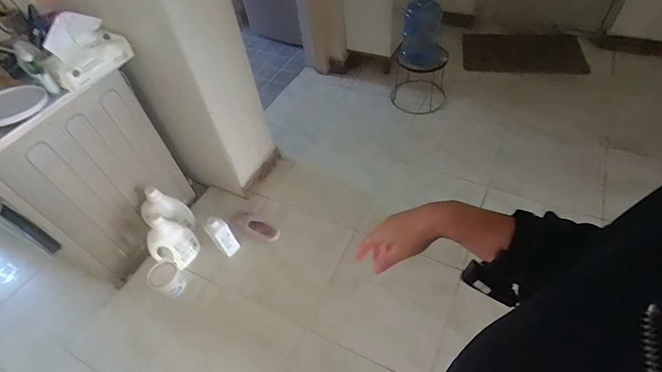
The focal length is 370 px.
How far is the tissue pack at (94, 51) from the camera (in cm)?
123.4
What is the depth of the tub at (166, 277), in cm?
157.2
